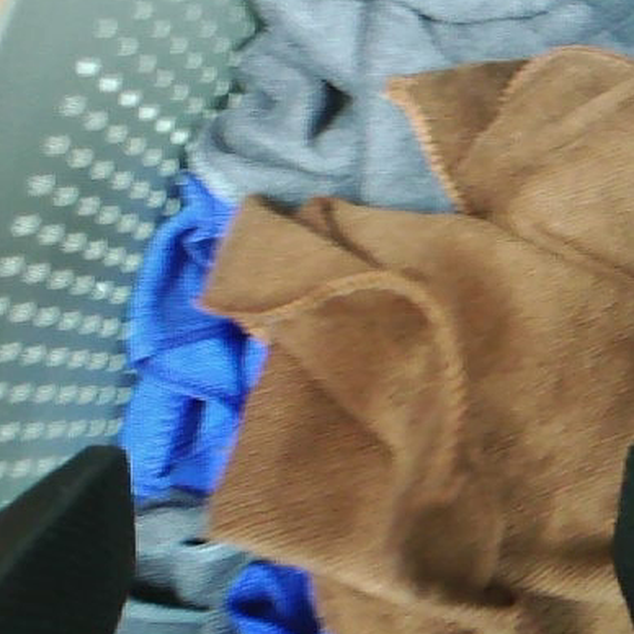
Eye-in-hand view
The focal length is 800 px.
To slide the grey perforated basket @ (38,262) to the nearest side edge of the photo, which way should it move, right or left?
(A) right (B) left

(B)

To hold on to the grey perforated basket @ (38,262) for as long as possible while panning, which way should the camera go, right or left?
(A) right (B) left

(B)

